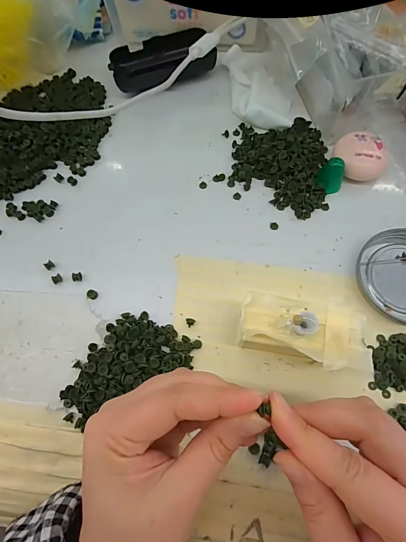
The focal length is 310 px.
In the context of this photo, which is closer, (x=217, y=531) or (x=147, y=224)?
(x=217, y=531)

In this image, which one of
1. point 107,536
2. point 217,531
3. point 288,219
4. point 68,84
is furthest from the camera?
point 68,84

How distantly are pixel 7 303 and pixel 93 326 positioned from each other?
0.080m

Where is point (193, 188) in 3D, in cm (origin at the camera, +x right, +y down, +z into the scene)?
(-0.9, -7.8, 29.8)

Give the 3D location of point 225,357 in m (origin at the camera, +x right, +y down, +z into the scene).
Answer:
(0.017, 0.066, 0.241)

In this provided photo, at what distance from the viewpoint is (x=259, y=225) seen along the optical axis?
11.08 inches

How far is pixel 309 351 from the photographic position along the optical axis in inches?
8.23

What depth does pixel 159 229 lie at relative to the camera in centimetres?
28.4

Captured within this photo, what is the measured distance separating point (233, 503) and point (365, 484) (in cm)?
11.2

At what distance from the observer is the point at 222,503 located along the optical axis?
20.9 cm

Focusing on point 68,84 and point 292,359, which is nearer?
point 292,359

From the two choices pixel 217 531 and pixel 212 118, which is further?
pixel 212 118

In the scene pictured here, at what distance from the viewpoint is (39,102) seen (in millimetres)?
342

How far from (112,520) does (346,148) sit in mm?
312

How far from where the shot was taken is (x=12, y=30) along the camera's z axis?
27.1 cm

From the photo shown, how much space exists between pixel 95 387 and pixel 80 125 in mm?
257

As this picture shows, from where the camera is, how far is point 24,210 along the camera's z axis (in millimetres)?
293

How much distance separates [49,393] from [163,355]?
0.295 feet

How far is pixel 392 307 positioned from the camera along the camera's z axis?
0.819 feet

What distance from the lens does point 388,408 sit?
22.2 centimetres

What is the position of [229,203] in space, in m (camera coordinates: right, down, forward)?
(0.024, -0.063, 0.291)

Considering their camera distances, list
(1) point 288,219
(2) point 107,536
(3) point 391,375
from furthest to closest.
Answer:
(1) point 288,219 → (3) point 391,375 → (2) point 107,536

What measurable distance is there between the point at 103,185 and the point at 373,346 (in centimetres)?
27.4
